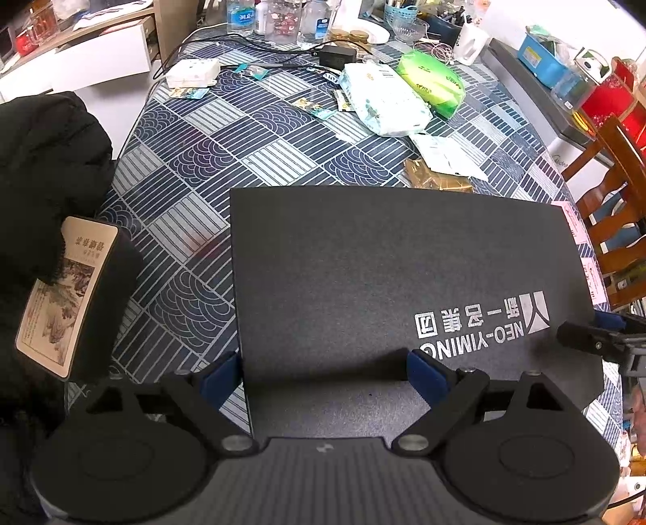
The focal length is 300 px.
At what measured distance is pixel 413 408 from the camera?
14.1cm

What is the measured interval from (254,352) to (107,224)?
0.699 feet

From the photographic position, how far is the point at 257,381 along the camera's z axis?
0.131 metres

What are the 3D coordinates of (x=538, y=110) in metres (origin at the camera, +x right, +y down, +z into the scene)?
(0.646, -0.520, 0.621)

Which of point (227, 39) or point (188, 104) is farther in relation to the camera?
point (227, 39)

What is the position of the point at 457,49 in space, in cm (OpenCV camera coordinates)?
(37.1, -65.0, 58.5)

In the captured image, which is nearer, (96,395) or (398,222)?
(96,395)

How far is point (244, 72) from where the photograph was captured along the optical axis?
41.9 cm

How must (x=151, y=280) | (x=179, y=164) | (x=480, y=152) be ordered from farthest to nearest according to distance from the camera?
(x=480, y=152) → (x=179, y=164) → (x=151, y=280)

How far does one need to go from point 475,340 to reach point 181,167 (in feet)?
1.227

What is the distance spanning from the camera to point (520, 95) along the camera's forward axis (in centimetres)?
67.8

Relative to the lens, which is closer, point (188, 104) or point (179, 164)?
point (179, 164)

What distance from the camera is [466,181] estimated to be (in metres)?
0.356

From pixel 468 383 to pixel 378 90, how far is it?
45.3cm

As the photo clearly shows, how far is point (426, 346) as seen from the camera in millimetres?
153

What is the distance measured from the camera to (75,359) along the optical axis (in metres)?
0.182

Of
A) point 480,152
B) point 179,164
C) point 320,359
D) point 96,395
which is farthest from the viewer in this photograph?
point 480,152

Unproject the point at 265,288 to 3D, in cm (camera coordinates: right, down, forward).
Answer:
(-2.9, 0.3, 14.6)

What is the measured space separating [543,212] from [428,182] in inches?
6.56

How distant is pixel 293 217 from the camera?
161 mm

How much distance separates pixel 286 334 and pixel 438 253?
10.2cm

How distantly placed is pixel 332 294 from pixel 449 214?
0.100 metres

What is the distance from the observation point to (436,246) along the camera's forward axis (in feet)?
0.571
